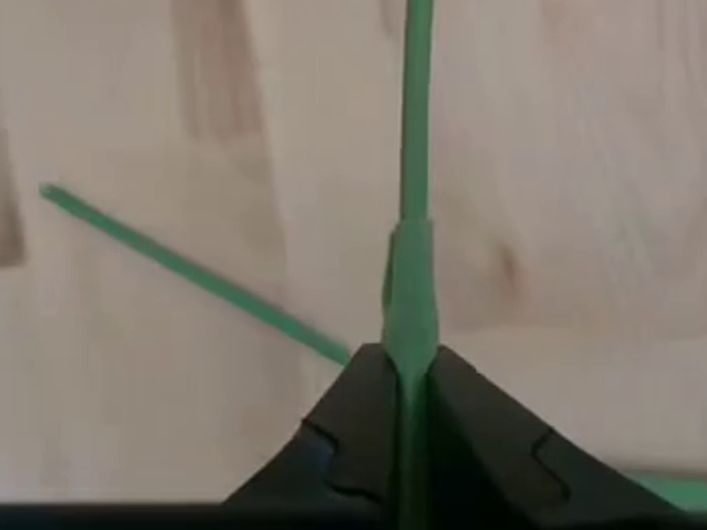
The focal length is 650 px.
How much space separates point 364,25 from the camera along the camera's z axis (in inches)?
8.30

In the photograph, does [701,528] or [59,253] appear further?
[59,253]

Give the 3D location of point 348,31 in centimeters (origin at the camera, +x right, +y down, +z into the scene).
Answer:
(-0.2, -7.7, 21.2)

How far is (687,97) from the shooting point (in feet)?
0.66

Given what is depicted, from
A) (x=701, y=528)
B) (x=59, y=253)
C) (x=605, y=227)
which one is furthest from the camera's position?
(x=59, y=253)

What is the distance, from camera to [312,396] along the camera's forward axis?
0.22 metres

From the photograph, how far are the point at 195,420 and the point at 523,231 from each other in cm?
13.0

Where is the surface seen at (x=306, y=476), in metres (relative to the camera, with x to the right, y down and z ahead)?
(-0.005, 0.020, 0.062)

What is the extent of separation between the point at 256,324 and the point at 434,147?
3.33 inches

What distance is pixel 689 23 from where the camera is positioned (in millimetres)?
199

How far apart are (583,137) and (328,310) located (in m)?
0.10

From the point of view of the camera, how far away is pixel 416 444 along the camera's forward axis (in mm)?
92

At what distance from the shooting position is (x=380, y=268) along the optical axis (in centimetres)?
21.7

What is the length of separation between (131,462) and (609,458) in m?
0.17

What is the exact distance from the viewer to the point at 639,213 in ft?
0.67

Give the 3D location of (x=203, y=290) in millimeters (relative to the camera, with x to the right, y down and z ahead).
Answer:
(-52, 9, 225)

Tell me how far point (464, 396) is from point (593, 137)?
148mm

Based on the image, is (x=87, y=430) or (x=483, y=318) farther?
(x=87, y=430)

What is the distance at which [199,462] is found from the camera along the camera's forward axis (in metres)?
0.23

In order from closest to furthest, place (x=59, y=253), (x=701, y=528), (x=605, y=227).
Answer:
(x=701, y=528)
(x=605, y=227)
(x=59, y=253)

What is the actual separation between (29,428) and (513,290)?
7.12 inches

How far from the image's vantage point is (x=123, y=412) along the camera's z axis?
9.17 inches
